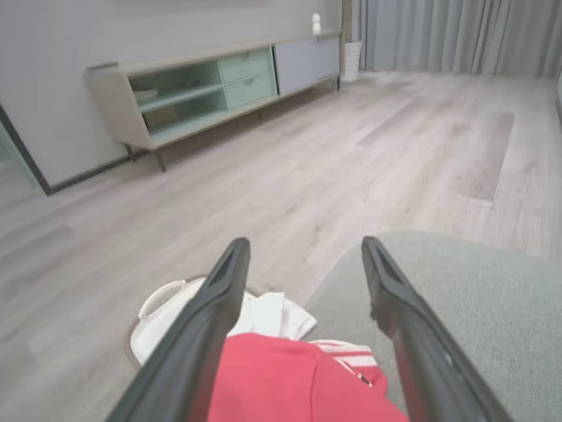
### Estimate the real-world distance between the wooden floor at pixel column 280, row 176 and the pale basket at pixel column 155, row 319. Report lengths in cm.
90.4 cm

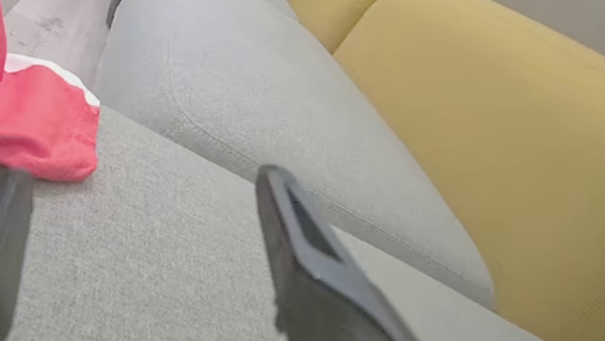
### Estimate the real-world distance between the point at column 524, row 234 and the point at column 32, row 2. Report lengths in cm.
131.3 cm

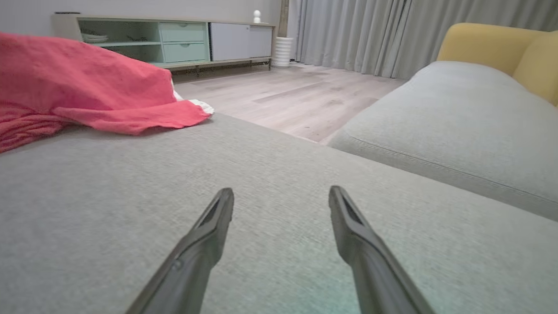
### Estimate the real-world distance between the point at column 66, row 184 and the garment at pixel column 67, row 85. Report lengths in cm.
13.7 cm

